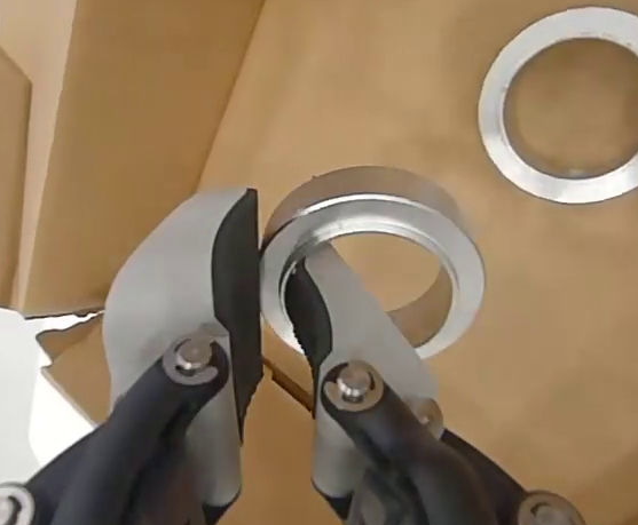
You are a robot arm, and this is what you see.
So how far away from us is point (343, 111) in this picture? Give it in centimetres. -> 18.5 cm
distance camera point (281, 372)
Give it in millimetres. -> 237 mm
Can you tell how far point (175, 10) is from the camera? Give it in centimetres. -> 16.5 cm
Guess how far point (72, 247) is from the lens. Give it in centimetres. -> 20.7 cm
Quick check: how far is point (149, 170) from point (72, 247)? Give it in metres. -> 0.043 m
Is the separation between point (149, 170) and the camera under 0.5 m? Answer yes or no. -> yes
